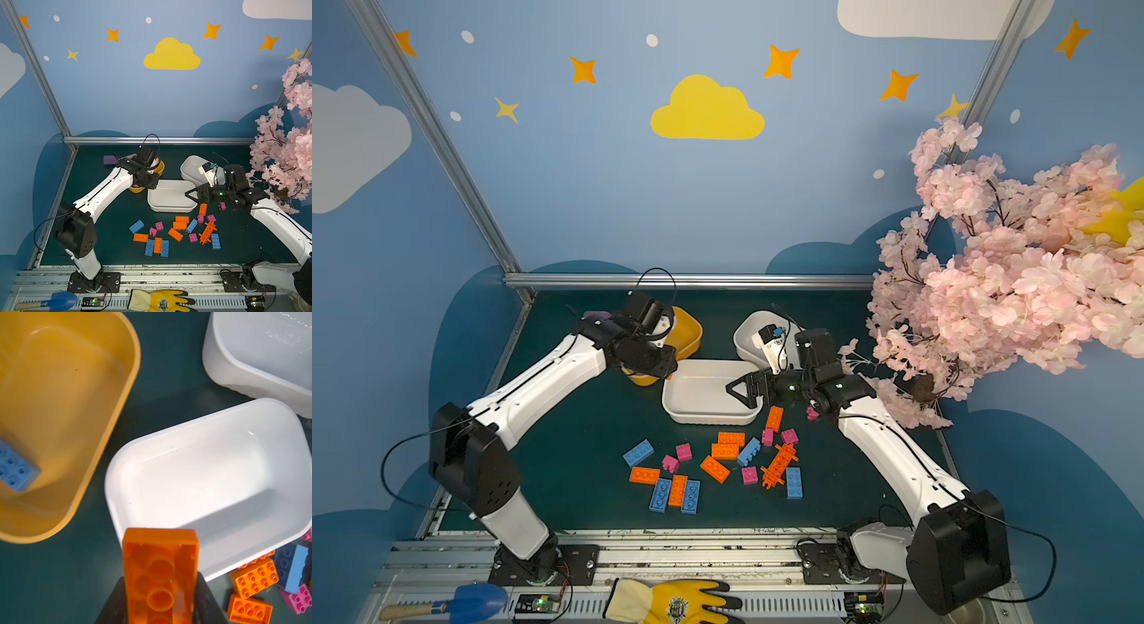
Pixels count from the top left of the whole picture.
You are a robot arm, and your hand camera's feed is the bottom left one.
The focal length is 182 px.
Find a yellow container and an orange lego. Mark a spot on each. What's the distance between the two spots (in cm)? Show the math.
Yellow container: pixel (115, 416), depth: about 19.3 cm
Orange lego: pixel (160, 552), depth: about 7.2 cm
Difference across the image: about 9.8 cm
Depth difference = 19.3 - 7.2 = 12.1 cm
Straight-line distance = sqrt(difference across the image^2 + depth difference^2) = sqrt(9.8^2 + 12.1^2) = 15.6 cm
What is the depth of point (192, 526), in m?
0.266
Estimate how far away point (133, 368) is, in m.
0.190
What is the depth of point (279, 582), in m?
0.274
